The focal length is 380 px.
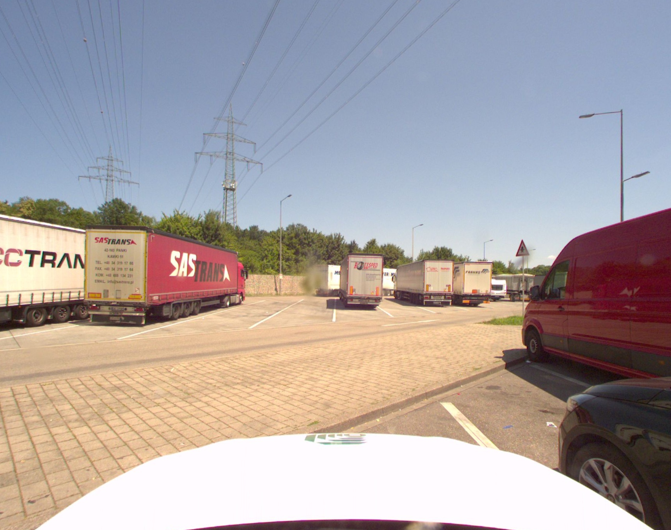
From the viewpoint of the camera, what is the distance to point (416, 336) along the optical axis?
11243 mm

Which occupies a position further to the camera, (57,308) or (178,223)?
(178,223)

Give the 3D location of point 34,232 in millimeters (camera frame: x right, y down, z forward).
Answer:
(-11514, -1222, 14313)

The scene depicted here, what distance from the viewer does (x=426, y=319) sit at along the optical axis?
20047mm

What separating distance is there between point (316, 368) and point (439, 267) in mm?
27103

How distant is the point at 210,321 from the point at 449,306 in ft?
74.4

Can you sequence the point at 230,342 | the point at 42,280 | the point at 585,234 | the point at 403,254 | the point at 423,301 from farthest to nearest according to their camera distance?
the point at 403,254
the point at 423,301
the point at 42,280
the point at 230,342
the point at 585,234

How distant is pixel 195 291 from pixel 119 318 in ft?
17.1

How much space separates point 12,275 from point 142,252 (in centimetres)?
429

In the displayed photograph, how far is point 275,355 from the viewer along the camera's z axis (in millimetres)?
7919

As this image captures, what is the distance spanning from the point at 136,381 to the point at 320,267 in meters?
43.0

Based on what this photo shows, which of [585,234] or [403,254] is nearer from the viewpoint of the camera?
[585,234]

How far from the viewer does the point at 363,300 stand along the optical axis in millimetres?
27021

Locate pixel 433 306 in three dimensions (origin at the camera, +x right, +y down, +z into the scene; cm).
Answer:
(850, 362, 3284)

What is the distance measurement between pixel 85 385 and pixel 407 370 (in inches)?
202

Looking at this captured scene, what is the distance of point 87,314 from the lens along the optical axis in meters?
17.3

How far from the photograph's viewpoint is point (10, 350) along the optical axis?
32.2 ft

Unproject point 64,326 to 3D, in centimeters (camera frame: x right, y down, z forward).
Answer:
(-1096, 245, 1487)

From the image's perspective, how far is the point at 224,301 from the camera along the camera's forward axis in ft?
84.0

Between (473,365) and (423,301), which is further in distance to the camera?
(423,301)

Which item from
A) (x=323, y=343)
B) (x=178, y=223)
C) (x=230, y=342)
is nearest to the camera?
(x=323, y=343)

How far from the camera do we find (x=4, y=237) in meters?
13.0

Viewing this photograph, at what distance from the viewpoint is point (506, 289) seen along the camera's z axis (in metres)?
44.5
